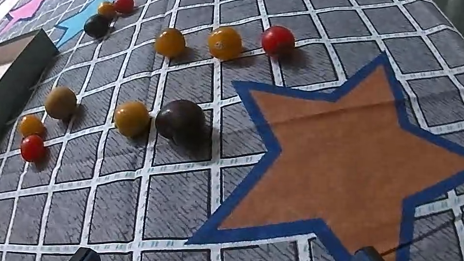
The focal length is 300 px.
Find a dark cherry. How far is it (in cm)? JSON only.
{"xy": [180, 120], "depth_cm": 15.5}
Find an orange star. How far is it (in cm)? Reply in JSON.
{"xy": [343, 164], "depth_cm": 13.9}
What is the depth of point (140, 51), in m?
0.23
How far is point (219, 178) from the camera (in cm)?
15.2
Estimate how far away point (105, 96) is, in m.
0.21
